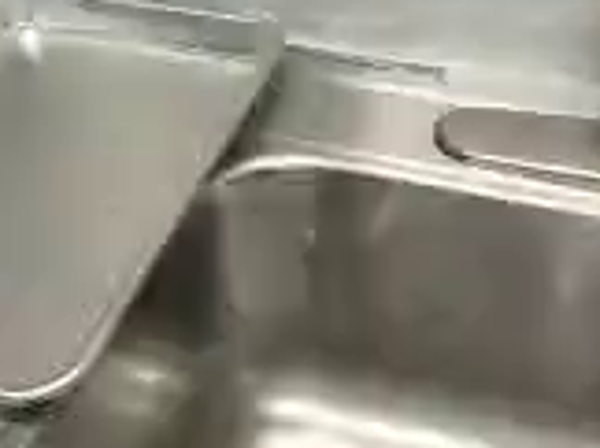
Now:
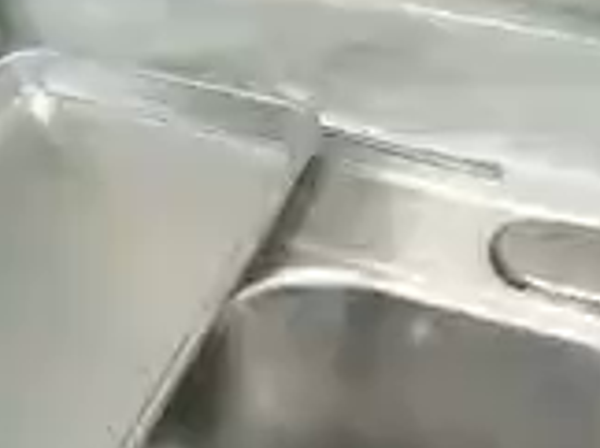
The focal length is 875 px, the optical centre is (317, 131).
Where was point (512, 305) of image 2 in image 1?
[456, 174]
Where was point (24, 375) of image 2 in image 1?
[34, 247]
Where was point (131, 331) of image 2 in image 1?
[125, 209]
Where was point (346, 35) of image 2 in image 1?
out of view
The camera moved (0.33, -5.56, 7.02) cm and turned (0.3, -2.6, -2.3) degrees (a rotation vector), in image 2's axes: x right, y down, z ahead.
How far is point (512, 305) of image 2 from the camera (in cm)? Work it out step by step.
Same point in image 1: (456, 174)
Lens distortion: small
With the camera's turn undone = (456, 174) rotated by (-0.3, 2.6, 2.3) degrees = (495, 185)
Disparity in y = 185 - 305 = -120 px
Pixels from centre = 185 - 131 = 54 px
Depth = (focal length * move down - pixels from centre * move ahead) / disparity = (875 * (-5.56) - 54 * 7.02) / (-120) = (-4865 - 379.08) / (-120) = -5244.08 / (-120) = 43.7 cm
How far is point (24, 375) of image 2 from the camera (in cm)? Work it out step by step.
Same point in image 1: (34, 247)
Lens distortion: small
With the camera's turn undone = (34, 247) rotated by (-0.3, 2.6, 2.3) degrees = (73, 240)
Disparity in y = 240 - 375 = -135 px
Pixels from centre = 240 - 131 = 109 px
Depth = (focal length * move down - pixels from centre * move ahead) / disparity = (875 * (-5.56) - 109 * 7.02) / (-135) = (-4865 - 765.18) / (-135) = -5630.18 / (-135) = 41.7 cm
